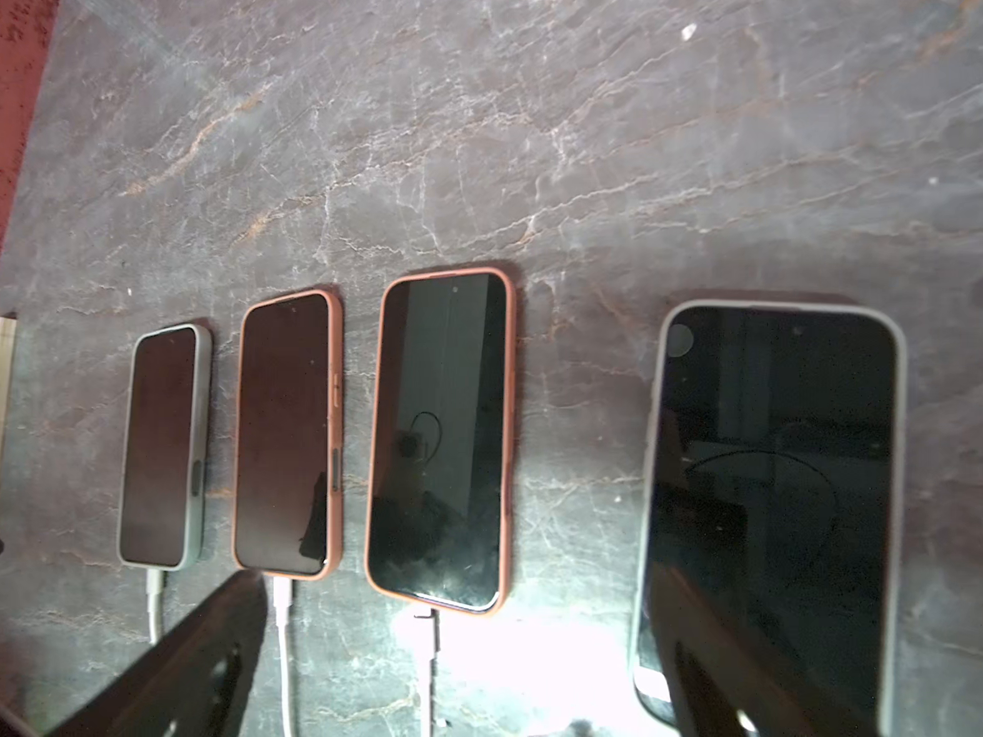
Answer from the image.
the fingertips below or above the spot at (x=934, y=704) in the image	above
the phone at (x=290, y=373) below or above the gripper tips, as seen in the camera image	above
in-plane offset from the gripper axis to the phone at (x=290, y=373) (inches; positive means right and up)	(-3.9, -1.4)
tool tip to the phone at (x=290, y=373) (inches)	7.6
